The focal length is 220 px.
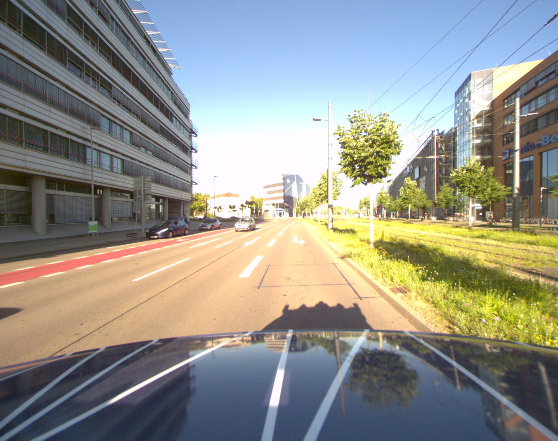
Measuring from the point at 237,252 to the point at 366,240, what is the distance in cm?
647

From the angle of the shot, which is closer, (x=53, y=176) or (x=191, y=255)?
(x=191, y=255)

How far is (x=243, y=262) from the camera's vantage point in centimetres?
832

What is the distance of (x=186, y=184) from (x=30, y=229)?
2521cm

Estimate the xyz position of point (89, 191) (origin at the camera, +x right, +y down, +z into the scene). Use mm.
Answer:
(-16436, -2495, 20590)

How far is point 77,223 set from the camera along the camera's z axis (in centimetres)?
1906

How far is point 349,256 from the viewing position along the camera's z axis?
7096 millimetres

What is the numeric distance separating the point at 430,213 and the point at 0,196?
7730 centimetres

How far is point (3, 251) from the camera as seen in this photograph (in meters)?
12.5

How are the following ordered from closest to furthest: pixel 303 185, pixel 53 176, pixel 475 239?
pixel 475 239
pixel 53 176
pixel 303 185

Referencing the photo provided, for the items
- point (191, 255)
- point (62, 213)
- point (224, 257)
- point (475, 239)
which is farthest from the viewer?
point (62, 213)

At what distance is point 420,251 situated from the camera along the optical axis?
9.04m

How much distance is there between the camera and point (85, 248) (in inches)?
553

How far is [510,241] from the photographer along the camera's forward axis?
12.2m

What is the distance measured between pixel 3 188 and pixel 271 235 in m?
16.3

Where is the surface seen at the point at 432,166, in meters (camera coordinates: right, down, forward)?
(42.09, -14.84, 58.83)

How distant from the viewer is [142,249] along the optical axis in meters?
13.3

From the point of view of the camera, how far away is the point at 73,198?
18.8 meters

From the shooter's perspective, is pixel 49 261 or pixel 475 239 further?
pixel 475 239

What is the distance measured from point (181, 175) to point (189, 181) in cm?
421

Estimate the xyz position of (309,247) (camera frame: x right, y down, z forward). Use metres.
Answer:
(1.60, 1.37, 11.30)

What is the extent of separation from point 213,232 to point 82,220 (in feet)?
34.5

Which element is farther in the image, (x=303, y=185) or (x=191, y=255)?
(x=303, y=185)
